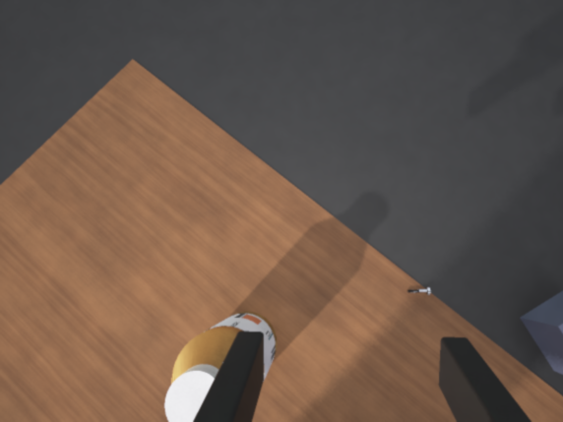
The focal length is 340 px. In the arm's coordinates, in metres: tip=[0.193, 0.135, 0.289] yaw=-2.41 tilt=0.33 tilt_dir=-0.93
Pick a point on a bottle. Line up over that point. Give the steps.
Bottle: pixel (210, 361)
Where the gripper would land: (327, 303)
Gap right in the image ≈ -0.074 m
Gap up in the image ≈ -0.022 m
Image right, in the arm's axes = (cos(yaw), sin(yaw)) = (cos(-2.41), sin(-2.41)) = (-0.744, -0.668)
Image up, in the arm's axes = (-sin(yaw), cos(yaw)) = (0.668, -0.744)
Move = gap right × image right + gap up × image up = -0.074 × (-0.744, -0.668) + (-0.022) × (0.668, -0.744) = (0.040, 0.066) m
Target = tip + move = (0.193, 0.135) + (0.040, 0.066) = (0.233, 0.201) m
Distance to move = √(0.040² + 0.066²) = 0.077 m
Lined up before moving (within 0.02 m)? 0.077 ≥ 0.02, so no
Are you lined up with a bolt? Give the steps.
Bolt: pixel (419, 290)
Where the gripper would land: (327, 303)
Gap right in the image ≈ 0.086 m
Gap up in the image ≈ 0.014 m
Image right, in the arm's axes = (cos(yaw), sin(yaw)) = (cos(-2.41), sin(-2.41)) = (-0.744, -0.668)
Image up, in the arm's axes = (-sin(yaw), cos(yaw)) = (0.668, -0.744)
Move = gap right × image right + gap up × image up = 0.086 × (-0.744, -0.668) + 0.014 × (0.668, -0.744) = (-0.055, -0.068) m
Target = tip + move = (0.193, 0.135) + (-0.055, -0.068) = (0.138, 0.067) m
Distance to move = √((-0.055)² + (-0.068)²) = 0.087 m
Lined up (within 0.02 m)? 0.087 ≥ 0.02, so no
